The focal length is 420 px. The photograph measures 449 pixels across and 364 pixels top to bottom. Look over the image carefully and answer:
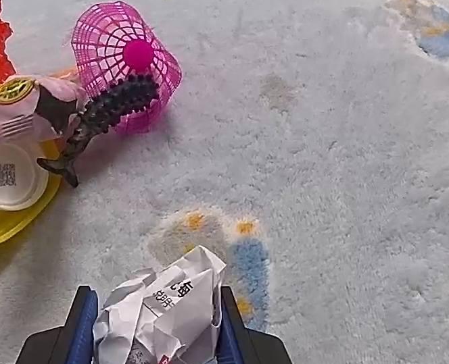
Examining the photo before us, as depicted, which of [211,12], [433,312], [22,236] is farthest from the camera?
[211,12]

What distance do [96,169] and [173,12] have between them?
15.6cm

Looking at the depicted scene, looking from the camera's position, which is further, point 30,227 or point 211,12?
point 211,12

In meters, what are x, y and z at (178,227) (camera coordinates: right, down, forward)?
(-0.020, 0.019, 0.178)

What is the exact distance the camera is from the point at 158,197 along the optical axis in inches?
7.46

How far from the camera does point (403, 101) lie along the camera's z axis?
207 mm

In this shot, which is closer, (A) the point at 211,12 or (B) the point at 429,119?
(B) the point at 429,119

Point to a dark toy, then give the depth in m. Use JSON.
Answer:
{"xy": [103, 123], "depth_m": 0.196}

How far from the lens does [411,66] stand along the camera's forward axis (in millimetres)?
223

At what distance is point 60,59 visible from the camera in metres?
0.283

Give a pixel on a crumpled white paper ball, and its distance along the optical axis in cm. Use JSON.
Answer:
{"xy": [162, 325], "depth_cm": 10.1}

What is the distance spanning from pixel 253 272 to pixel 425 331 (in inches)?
2.82

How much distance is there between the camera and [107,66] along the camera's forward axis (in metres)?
0.190

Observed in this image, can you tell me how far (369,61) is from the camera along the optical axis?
0.230m

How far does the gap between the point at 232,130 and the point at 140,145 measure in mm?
48

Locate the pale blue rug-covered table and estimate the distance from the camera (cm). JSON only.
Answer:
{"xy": [387, 123], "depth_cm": 19.9}

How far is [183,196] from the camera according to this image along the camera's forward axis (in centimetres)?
18.8

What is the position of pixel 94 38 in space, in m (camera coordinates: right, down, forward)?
(-0.061, -0.071, 0.187)

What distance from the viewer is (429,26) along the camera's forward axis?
0.812 feet

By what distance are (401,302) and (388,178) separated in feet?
0.193
